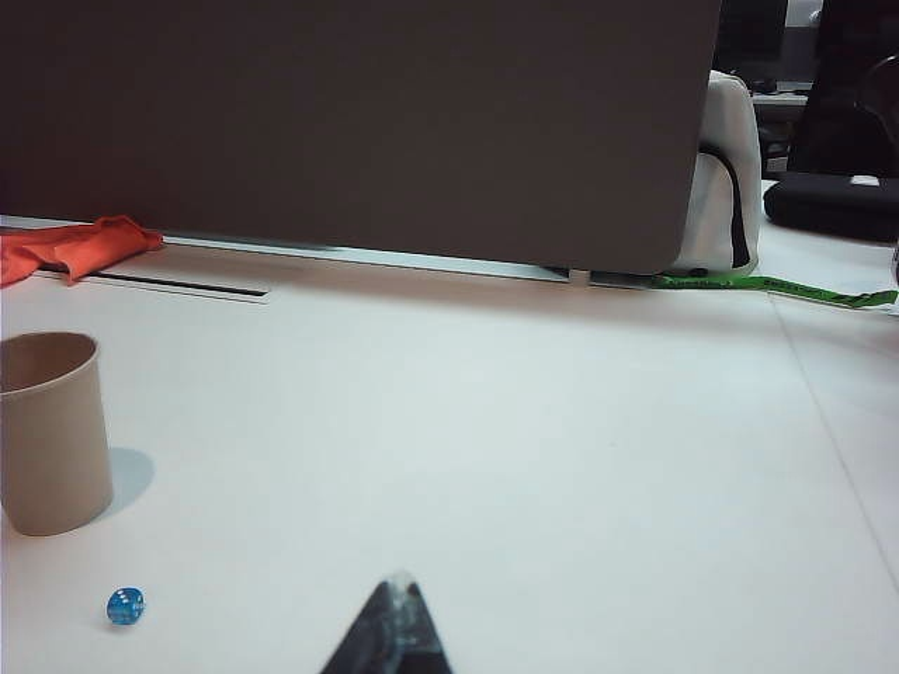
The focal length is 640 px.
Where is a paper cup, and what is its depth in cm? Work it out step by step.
Position in the image: (54, 450)
Edges: (56, 333), (56, 532)
Apparent size = 532 - 333 = 199 px
Actual size: about 11.1 cm
Depth = focal length * actual size / apparent size = 640 * 11.1 / 199 = 35.7 cm
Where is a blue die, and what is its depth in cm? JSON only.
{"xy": [127, 603], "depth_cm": 29.3}
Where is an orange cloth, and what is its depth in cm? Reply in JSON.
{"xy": [82, 249], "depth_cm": 74.1}
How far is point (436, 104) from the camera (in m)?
0.664
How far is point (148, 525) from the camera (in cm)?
35.7
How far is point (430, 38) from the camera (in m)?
0.638
